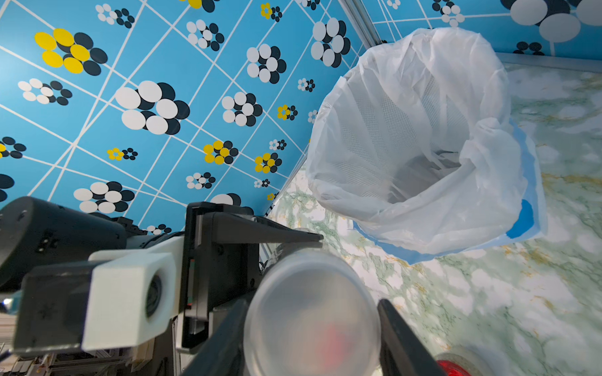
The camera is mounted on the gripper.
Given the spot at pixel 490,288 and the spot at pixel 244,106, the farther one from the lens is the spot at pixel 244,106.
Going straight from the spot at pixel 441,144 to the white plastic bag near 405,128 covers 8.1 centimeters.
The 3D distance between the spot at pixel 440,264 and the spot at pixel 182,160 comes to 67.9 centimeters.
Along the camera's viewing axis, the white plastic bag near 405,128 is 40.9 centimeters out.
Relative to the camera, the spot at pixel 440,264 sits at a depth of 40.6 centimeters.
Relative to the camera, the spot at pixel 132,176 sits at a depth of 61.5 centimeters.
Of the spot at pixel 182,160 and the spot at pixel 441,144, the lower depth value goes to the spot at pixel 441,144.
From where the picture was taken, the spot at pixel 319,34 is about 66.2 centimeters away.
